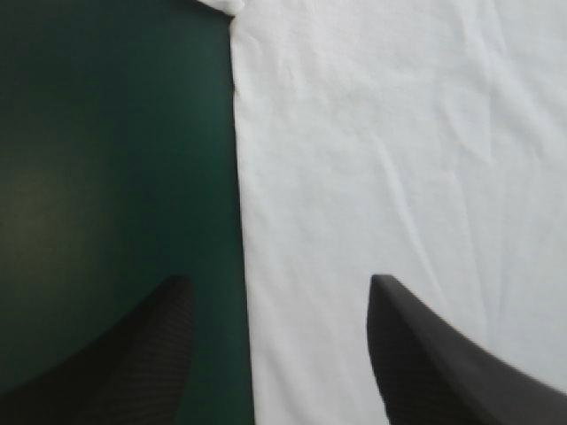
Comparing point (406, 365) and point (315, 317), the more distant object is point (315, 317).
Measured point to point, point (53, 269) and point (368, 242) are 15.0 centimeters apart.
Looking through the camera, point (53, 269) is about 20.4 centimeters away.
